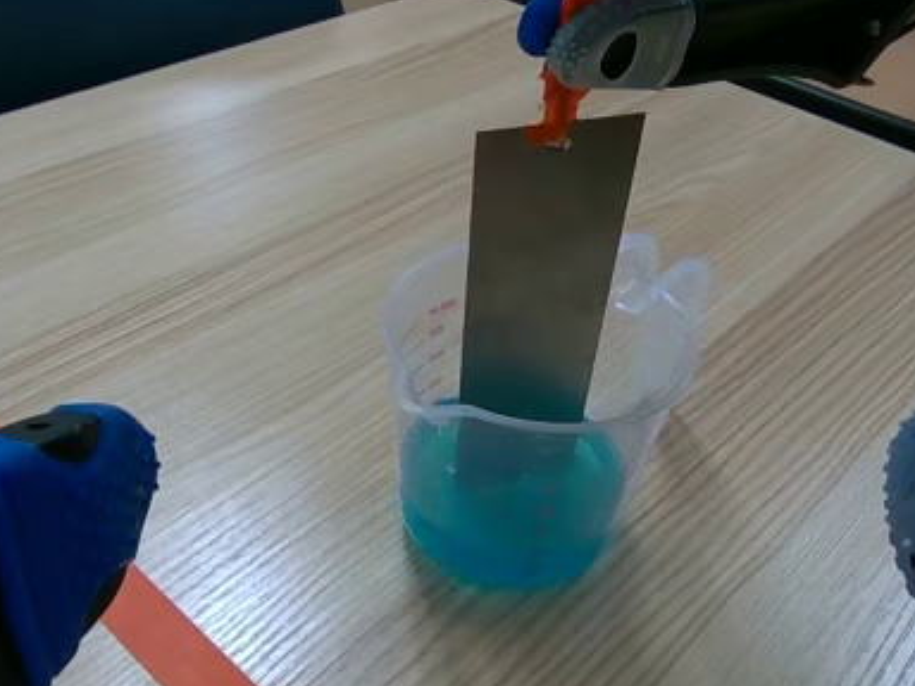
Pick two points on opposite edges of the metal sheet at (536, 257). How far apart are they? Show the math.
Physical size ≈ 3.9 cm
Opposite edges: (471, 245), (611, 272)
Size in the image = √((611 - 471)² + (272 - 245)²) = 143 px
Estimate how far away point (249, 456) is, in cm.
34.6
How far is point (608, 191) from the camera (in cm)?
23.0
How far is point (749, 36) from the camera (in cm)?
19.1
